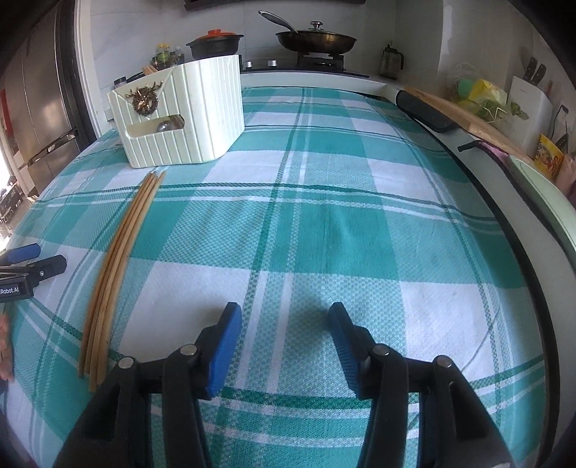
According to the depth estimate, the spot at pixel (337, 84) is 52 cm from the camera.
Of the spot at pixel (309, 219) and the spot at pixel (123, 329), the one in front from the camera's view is the spot at pixel (123, 329).
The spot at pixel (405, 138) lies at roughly 31 cm from the camera.
